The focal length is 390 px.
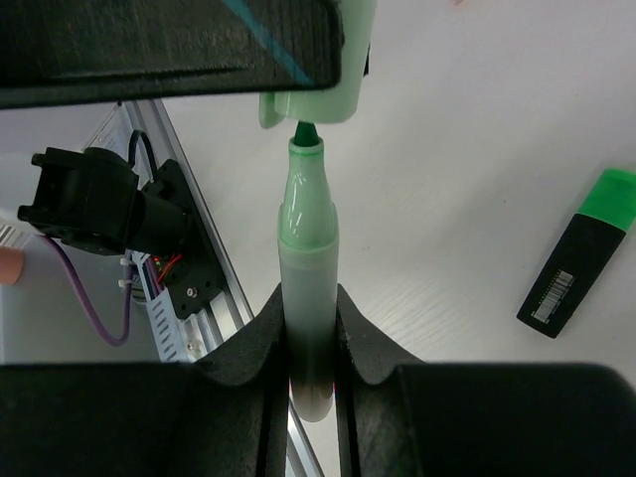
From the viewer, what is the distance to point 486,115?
0.941 ft

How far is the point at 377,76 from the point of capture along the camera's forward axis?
13.78 inches

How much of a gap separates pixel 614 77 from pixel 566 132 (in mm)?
43

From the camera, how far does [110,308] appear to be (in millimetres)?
495

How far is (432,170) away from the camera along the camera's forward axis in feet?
0.983

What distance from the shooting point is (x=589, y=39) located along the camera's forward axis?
0.853ft

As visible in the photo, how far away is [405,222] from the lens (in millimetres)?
302

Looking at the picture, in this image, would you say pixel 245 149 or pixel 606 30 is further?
pixel 245 149

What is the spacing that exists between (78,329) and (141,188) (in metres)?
0.212

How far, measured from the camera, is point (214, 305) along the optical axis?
0.393 m

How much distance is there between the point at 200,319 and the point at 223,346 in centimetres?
32.7

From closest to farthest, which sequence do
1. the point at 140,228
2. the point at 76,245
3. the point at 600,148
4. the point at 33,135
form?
1. the point at 600,148
2. the point at 76,245
3. the point at 140,228
4. the point at 33,135

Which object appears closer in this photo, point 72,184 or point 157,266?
point 72,184

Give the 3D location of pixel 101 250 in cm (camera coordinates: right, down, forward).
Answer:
(-19.6, 1.0, 35.3)

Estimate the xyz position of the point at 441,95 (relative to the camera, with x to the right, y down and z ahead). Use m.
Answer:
(0.101, -0.116, 0.310)

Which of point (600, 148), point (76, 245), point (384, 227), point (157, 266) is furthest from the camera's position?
point (157, 266)

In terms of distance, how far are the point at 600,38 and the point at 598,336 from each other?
19.5 cm

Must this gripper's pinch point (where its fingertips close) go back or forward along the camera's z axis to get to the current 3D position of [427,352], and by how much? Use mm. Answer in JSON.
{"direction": "forward", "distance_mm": 122}

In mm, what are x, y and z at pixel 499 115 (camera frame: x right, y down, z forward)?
(134, -91, 282)

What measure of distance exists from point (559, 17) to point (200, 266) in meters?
0.370

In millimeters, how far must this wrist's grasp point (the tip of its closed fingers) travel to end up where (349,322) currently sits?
46

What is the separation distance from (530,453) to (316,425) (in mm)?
303

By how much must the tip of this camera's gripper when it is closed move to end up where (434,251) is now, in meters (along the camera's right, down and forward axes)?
(0.089, -0.012, 0.136)

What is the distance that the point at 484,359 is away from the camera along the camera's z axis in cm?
25.0

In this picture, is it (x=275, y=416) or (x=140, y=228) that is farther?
(x=140, y=228)

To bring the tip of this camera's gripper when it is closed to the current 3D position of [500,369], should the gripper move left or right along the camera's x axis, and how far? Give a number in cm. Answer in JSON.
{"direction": "right", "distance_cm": 1.8}

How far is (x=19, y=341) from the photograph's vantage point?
60.5 cm
